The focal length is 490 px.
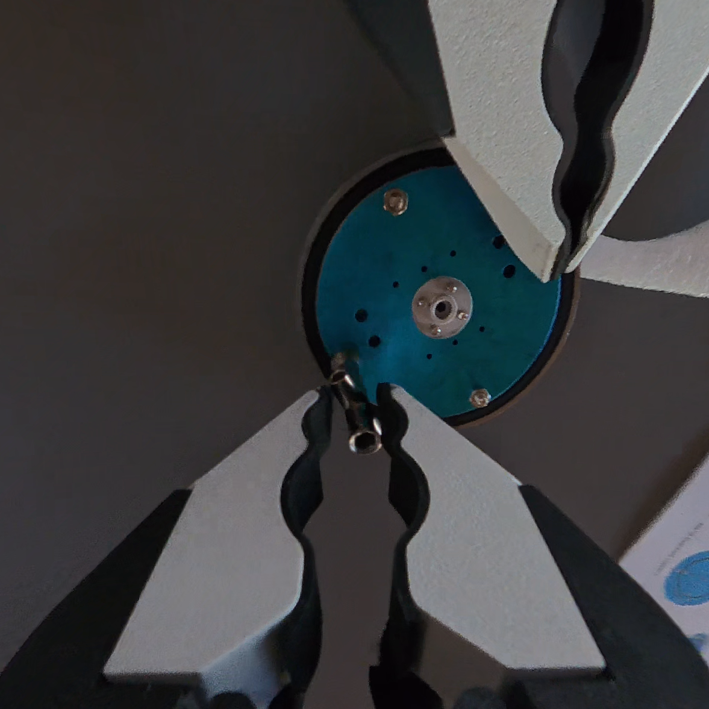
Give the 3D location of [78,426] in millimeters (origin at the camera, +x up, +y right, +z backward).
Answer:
(-31, -112, -197)

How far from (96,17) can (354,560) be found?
22.0cm

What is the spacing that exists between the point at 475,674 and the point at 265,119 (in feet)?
0.548

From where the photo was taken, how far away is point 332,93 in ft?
0.557

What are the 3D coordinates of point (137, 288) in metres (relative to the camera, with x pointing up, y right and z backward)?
(0.021, -0.078, -0.184)

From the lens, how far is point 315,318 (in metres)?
0.166

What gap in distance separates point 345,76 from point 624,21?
8.5 centimetres

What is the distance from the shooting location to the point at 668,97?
0.111 m

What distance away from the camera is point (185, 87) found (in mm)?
168

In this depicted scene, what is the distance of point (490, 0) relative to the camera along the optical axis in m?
0.096

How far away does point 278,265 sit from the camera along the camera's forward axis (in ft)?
0.603

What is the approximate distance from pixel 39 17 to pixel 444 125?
0.131 meters

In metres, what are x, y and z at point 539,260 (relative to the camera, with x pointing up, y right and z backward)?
(0.024, 0.052, -0.141)

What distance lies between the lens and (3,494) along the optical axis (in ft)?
0.670

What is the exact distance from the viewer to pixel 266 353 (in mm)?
193

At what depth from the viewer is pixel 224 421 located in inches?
7.86
